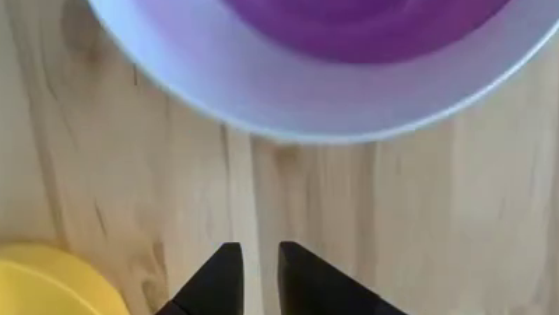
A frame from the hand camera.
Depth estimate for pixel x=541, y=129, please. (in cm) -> 21.4 centimeters from the camera.
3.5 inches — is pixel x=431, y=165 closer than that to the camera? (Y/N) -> N
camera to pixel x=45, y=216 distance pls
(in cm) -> Roughly 19.6 centimeters from the viewpoint.
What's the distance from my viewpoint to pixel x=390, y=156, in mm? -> Around 208 millimeters.
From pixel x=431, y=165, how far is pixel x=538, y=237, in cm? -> Close to 6.3 centimeters.
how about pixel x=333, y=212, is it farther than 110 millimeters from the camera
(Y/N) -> Y
